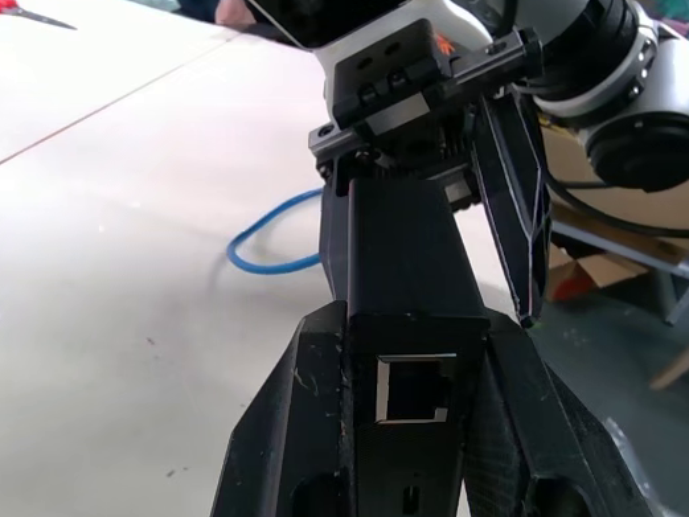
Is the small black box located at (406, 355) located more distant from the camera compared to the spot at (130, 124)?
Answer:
No
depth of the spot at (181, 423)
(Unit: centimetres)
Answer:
23.8
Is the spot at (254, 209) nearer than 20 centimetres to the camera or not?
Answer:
No
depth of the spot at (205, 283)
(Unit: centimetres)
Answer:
31.5
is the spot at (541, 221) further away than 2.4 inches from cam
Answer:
Yes
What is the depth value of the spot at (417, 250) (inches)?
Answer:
3.6
